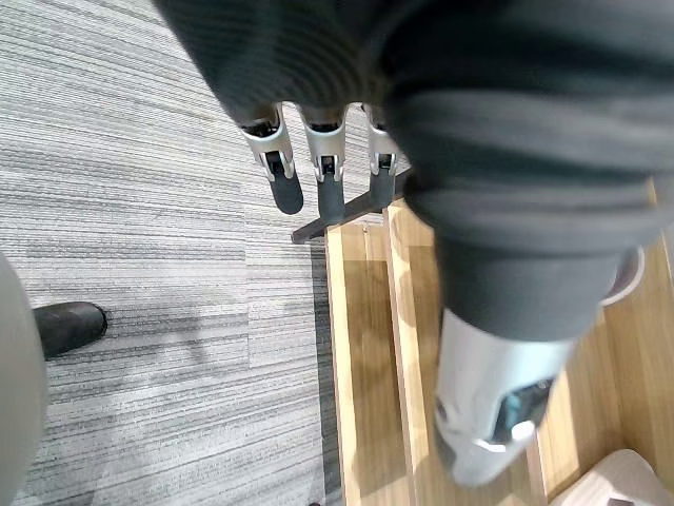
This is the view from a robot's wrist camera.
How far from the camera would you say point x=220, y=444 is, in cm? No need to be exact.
approximately 54 centimetres
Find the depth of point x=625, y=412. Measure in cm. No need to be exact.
approximately 40 centimetres
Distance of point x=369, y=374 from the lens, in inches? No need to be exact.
approximately 23 inches
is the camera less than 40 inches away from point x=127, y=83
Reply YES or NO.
YES
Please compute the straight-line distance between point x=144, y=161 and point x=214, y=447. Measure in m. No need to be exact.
approximately 0.49 metres
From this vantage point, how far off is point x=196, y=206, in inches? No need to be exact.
approximately 22 inches
